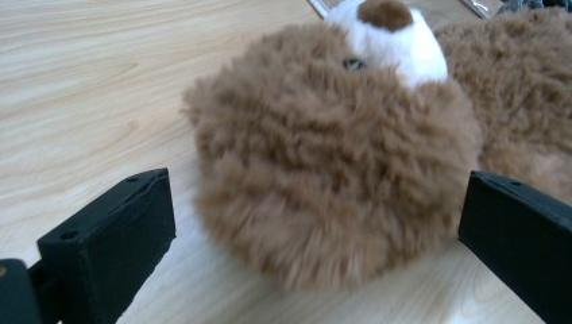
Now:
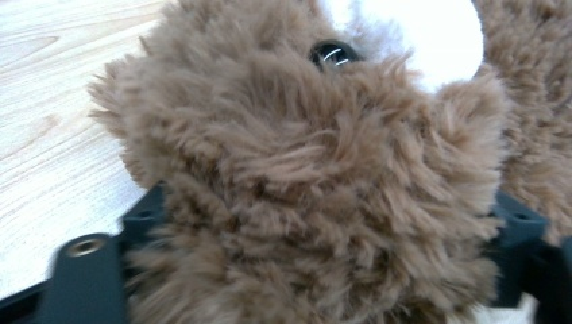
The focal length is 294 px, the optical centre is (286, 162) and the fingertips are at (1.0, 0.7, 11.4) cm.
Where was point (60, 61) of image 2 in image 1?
[138, 81]
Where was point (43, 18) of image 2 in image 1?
[126, 49]
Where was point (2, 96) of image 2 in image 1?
[97, 106]
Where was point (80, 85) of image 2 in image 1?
[153, 100]
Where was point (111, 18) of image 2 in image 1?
[176, 50]
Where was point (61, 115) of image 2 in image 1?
[139, 122]
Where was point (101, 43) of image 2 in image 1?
[169, 69]
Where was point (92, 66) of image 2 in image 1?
[162, 86]
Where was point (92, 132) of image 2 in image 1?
[163, 136]
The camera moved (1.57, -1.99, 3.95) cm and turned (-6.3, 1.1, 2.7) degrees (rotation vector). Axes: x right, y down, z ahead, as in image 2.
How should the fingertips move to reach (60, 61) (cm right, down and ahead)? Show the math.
Same point in image 1: (138, 81)
Lens distortion: small
Without the rotation = (138, 81) rotated by (6.3, -1.1, -2.7) degrees = (121, 52)
Shift in x = 121 - 60 = 61 px
Pixels from centre = 121 - 286 = -165 px
Depth = (focal length * move right - pixels from centre * move ahead) / shift = (294 * 1.57 - (-165) * 3.95) / 61 = (461.58 - (-651.75)) / 61 = 1113.33 / 61 = 18.3 cm
Right of the camera ≈ -14.3 cm
Down from the camera ≈ -6.3 cm
From the fingertips = (right, down, depth) - fingertips = (-14.3, -6.3, 18.3) - (1.0, 0.7, 11.4) = (-15.3, -7.0, 6.9) cm
If I closed now, would that point be between the fingertips? no
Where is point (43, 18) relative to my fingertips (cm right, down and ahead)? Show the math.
Same point in image 1: (126, 49)
Lens distortion: small
Without the rotation = (126, 49) rotated by (6.3, -1.1, -2.7) degrees = (104, 17)
Shift in x = 104 - 43 = 61 px
Pixels from centre = 104 - 286 = -182 px
Depth = (focal length * move right - pixels from centre * move ahead) / shift = (294 * 1.57 - (-182) * 3.95) / 61 = (461.58 - (-718.9)) / 61 = 1180.48 / 61 = 19.4 cm
Right of the camera ≈ -16.2 cm
Down from the camera ≈ -9.6 cm
From the fingertips = (right, down, depth) - fingertips = (-16.2, -9.6, 19.4) - (1.0, 0.7, 11.4) = (-17.2, -10.3, 8.0) cm
If I closed now, would that point be between the fingertips? no
